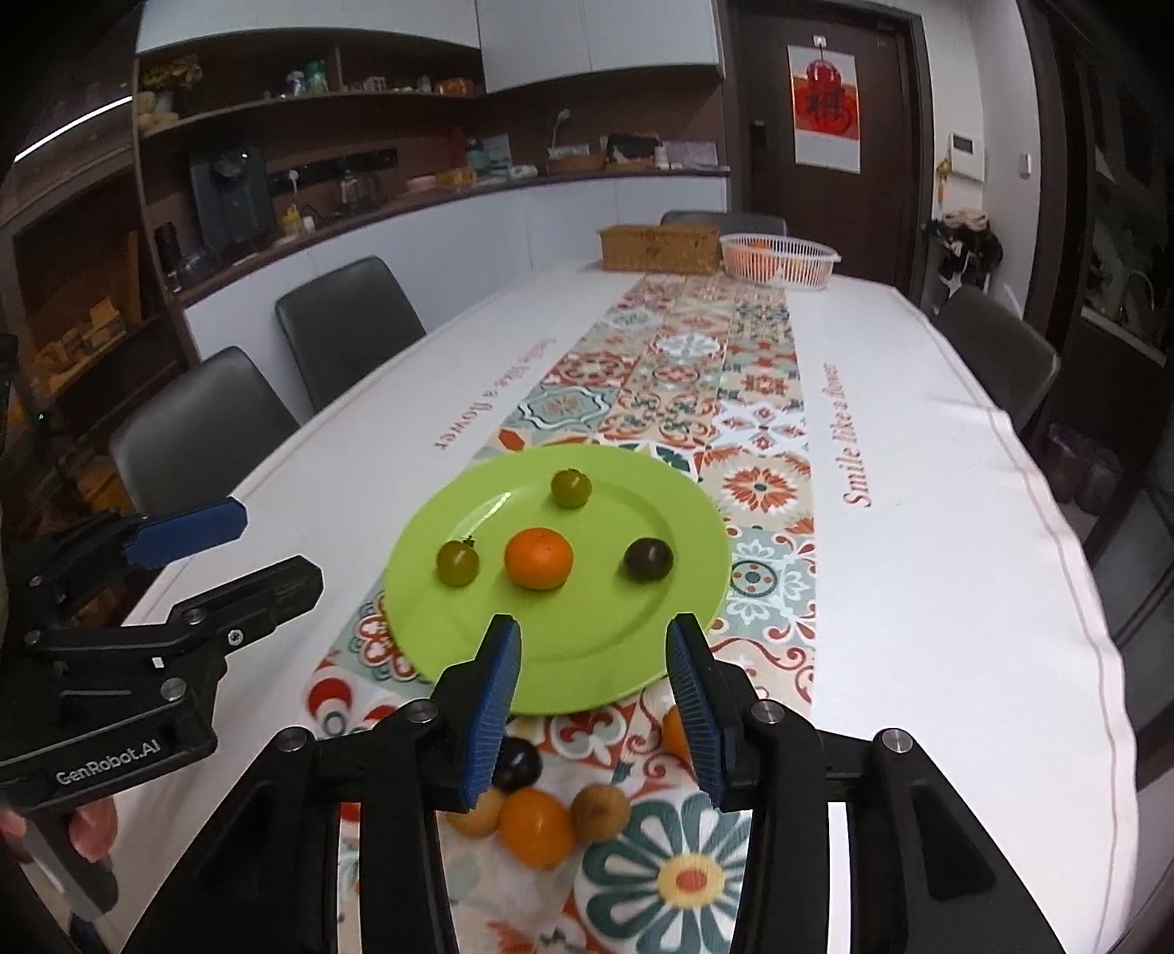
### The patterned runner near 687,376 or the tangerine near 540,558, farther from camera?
The patterned runner is the farther one.

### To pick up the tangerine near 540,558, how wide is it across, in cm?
I'd say 4.1cm.

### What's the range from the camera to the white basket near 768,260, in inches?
Estimated at 30.5in.

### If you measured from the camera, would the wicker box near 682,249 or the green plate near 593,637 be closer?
the green plate

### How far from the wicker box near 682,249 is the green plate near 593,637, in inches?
My estimate is 34.5in.

